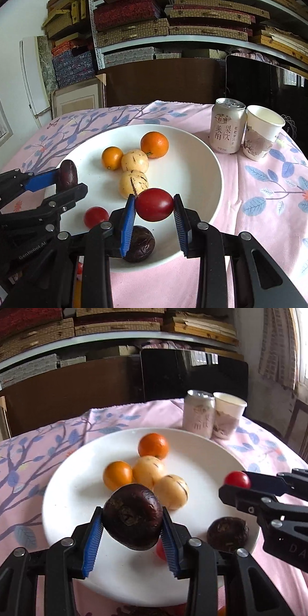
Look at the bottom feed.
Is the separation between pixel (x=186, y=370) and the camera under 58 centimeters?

No

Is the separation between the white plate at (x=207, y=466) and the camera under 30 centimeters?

Yes

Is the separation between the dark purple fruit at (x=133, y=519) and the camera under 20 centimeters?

Yes

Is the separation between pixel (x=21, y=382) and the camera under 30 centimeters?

No

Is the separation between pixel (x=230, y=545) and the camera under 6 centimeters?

No

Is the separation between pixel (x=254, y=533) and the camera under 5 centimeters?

No

